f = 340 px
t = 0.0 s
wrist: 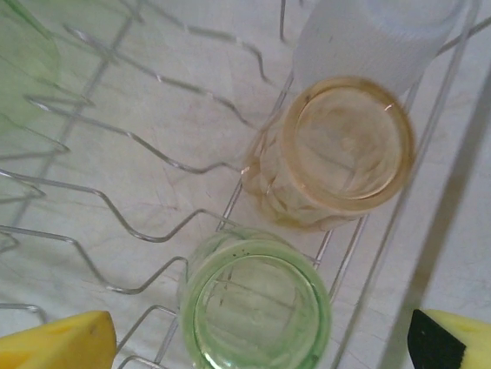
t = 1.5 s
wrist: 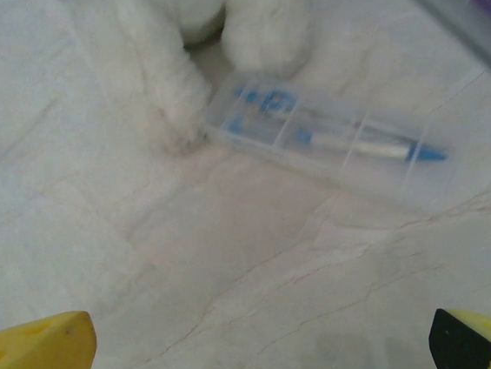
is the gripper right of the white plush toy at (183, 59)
yes
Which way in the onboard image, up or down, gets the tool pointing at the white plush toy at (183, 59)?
up
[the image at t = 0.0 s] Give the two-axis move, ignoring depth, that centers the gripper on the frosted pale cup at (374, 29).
0.047 m to the right, then 0.074 m up
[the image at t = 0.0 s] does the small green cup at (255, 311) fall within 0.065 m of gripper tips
no
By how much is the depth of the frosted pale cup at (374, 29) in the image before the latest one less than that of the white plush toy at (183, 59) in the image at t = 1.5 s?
0.028 m
